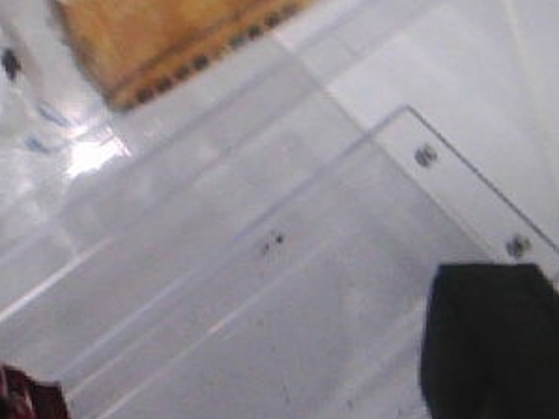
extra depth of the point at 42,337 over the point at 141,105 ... 3 inches
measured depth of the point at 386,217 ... 15 inches
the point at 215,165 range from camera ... 15 inches
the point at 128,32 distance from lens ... 9 inches
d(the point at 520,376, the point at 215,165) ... 11 inches
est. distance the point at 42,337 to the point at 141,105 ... 5 inches
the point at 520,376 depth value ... 4 inches
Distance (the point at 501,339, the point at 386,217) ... 11 inches
